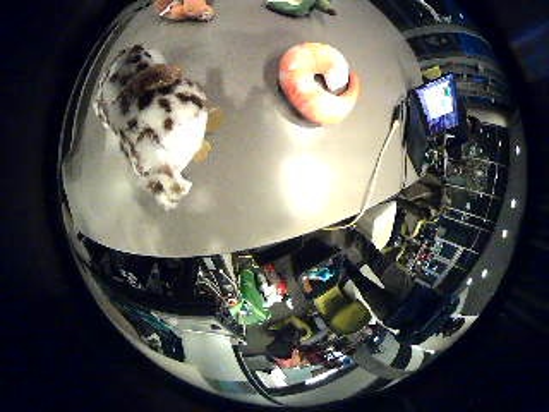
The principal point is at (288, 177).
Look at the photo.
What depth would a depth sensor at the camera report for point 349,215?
About 25.3 cm.
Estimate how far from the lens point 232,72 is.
About 12.4 cm.
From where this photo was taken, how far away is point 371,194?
About 27.7 cm.
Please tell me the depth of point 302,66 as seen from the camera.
About 12.0 cm.
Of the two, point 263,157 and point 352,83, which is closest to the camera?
Point 263,157.
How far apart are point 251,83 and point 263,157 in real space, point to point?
About 9.6 cm.
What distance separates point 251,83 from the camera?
About 13.7 cm.
